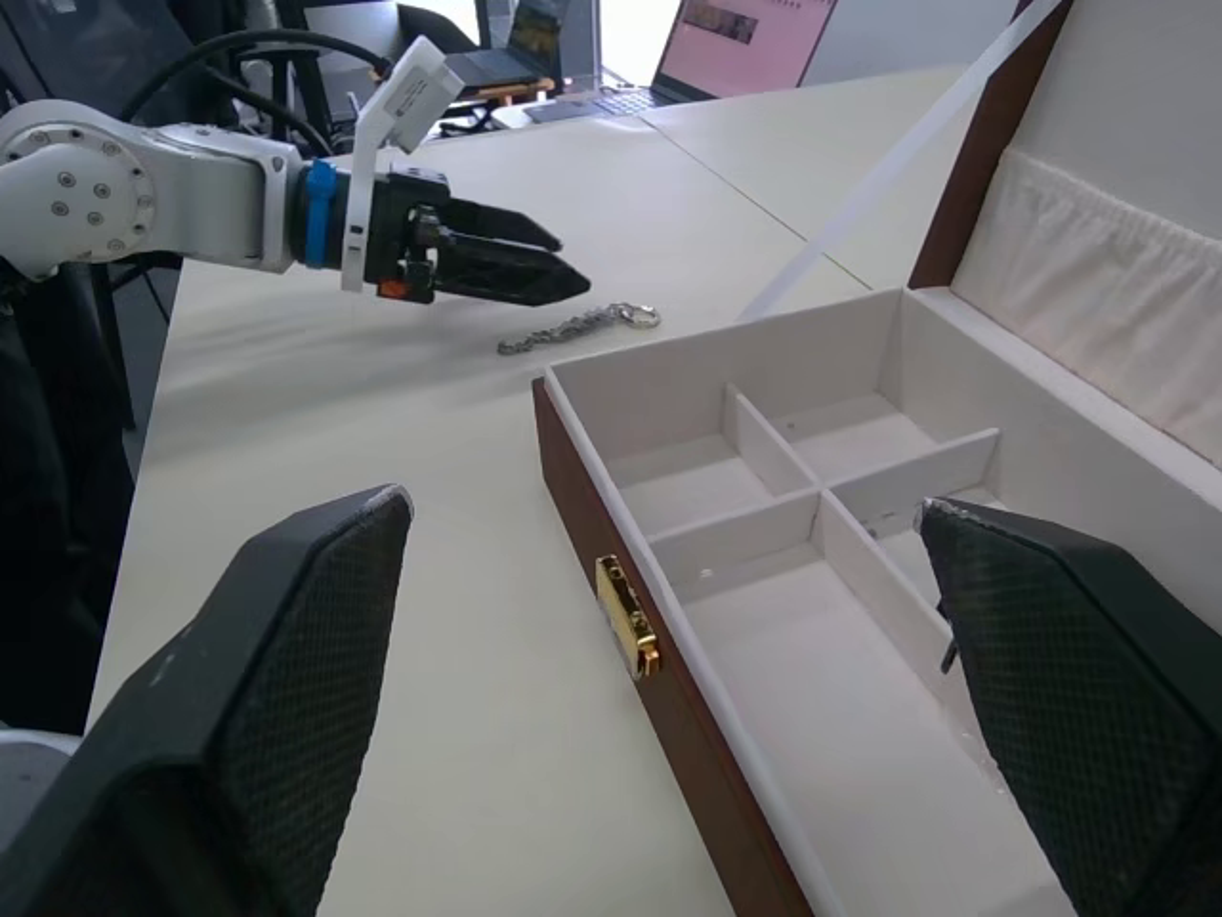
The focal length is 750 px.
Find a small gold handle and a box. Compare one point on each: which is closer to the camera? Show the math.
Small gold handle: at (621, 606), depth ≈ 20.5 cm
Box: at (739, 472), depth ≈ 30.6 cm
Comparison: 20.5 < 30.6
Answer: small gold handle
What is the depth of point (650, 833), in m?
0.204
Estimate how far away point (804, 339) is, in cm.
31.1
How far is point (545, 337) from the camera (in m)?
0.400
